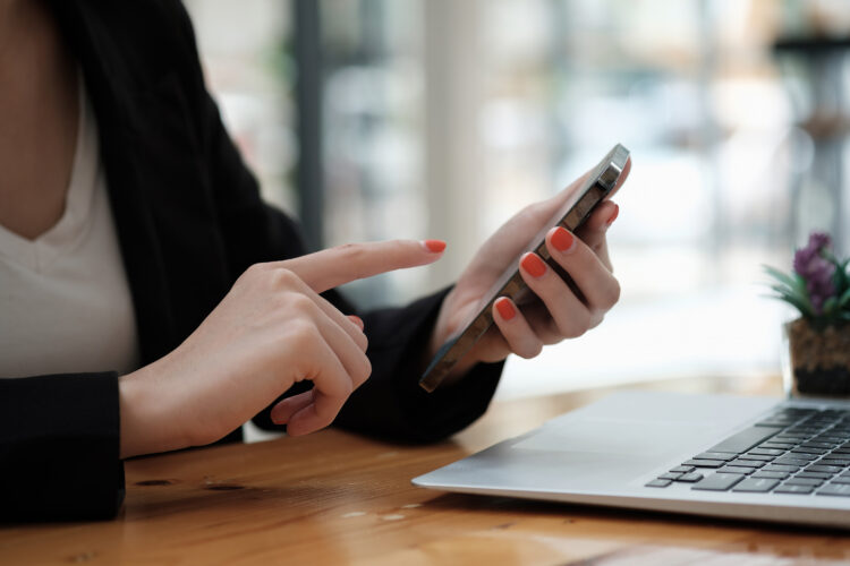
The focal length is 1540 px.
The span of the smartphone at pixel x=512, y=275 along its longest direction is 15 cm.
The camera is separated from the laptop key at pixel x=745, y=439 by 68 cm.
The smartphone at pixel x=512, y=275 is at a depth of 71 cm.
